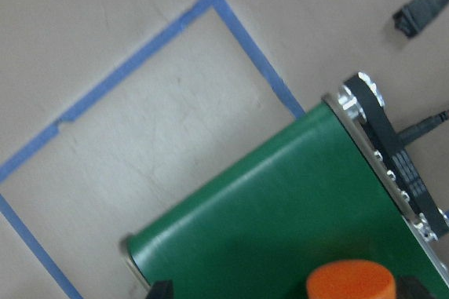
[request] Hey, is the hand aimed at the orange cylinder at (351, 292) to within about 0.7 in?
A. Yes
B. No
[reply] B
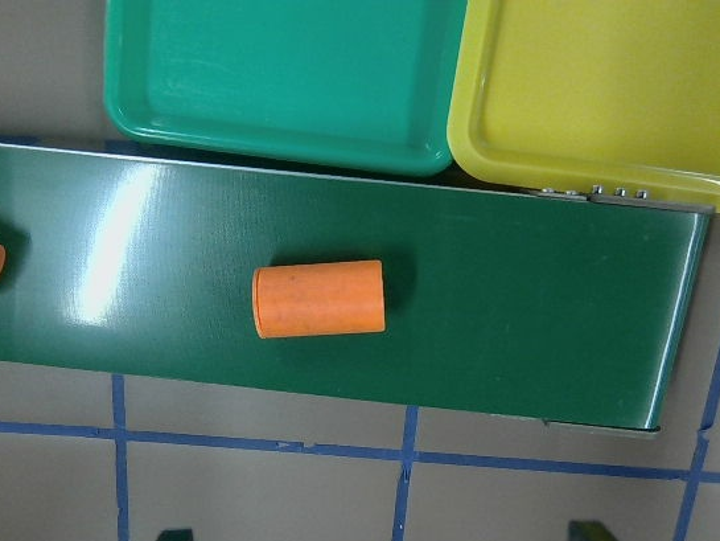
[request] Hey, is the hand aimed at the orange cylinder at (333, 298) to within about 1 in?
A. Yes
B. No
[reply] B
